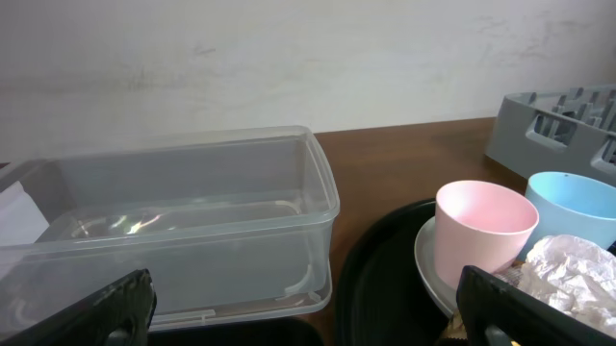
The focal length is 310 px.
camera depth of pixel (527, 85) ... 68.3 centimetres
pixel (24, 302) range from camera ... 24.2 centimetres
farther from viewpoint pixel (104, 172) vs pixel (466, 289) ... pixel (104, 172)
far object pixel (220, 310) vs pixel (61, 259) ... pixel (220, 310)
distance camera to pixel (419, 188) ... 45.9 centimetres
